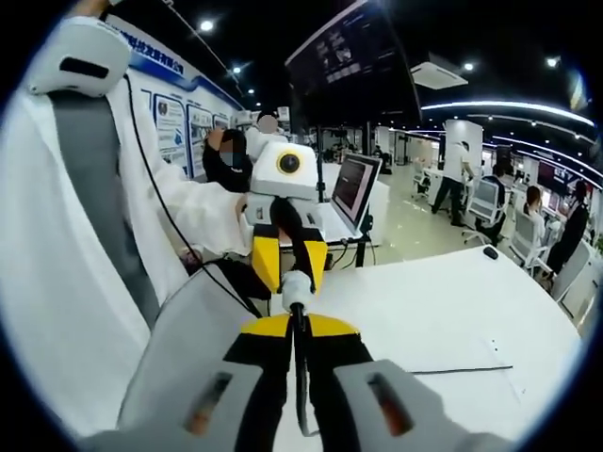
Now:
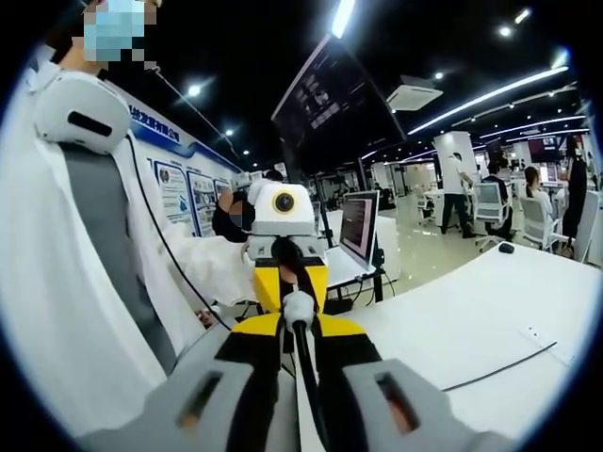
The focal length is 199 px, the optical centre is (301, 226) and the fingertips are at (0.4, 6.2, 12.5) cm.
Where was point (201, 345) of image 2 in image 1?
[184, 294]
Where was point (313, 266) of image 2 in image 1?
[312, 240]
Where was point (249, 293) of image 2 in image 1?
[238, 246]
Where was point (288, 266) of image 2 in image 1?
[285, 230]
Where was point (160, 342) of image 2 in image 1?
[144, 293]
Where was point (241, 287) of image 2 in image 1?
[231, 239]
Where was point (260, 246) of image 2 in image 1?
[258, 206]
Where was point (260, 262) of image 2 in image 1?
[259, 229]
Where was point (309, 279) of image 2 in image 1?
[307, 255]
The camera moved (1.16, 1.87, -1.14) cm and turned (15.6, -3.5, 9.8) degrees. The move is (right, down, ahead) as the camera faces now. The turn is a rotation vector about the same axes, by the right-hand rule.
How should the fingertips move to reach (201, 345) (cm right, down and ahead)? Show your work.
Same point in image 1: (184, 294)
Lens distortion: too large to triangulate
Depth ≈ 25.1 cm
Right of the camera ≈ -16.4 cm
Down from the camera ≈ 19.3 cm
Offset = (right, down, depth) - fingertips = (-16.4, 19.3, 25.1) - (0.4, 6.2, 12.5) = (-16.8, 13.1, 12.6) cm
If I closed now, would that point be between the fingertips? no
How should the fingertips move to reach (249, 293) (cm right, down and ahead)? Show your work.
Same point in image 1: (238, 246)
Lens distortion: too large to triangulate
Depth ≈ 32.0 cm
Right of the camera ≈ -9.0 cm
Down from the camera ≈ 11.5 cm
Offset = (right, down, depth) - fingertips = (-9.0, 11.5, 32.0) - (0.4, 6.2, 12.5) = (-9.4, 5.3, 19.5) cm
If I closed now, would that point be between the fingertips? no
